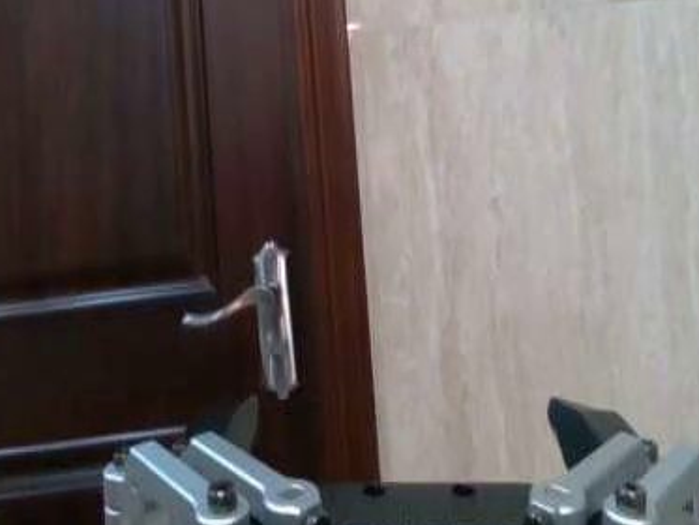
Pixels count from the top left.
Input: Which is further off, the spot at pixel <21, 389> or the spot at pixel <639, 227>? Tell me briefly.
Output: The spot at pixel <21, 389> is farther.
Input: dist the spot at pixel <272, 47> to the spot at pixel <276, 381>? No need to be exact. Tell me briefly.
Output: 32 centimetres
Input: Depth reading at the spot at pixel <520, 518>? No need to be exact. Tell me briefly.
Output: It's 13 centimetres away.
Input: Report the depth value at the spot at pixel <342, 428>. No need to be exact. Tell me briefly.
Output: Close to 66 centimetres.
Input: What distance separates the spot at pixel <276, 381> from the camera? No need to be exact. Tell me briefly.
Output: Depth: 78 centimetres.
Input: What is the distance between the camera and the spot at pixel <272, 47>? No need to be exact. Tell me briefly.
Output: I'd estimate 76 centimetres.
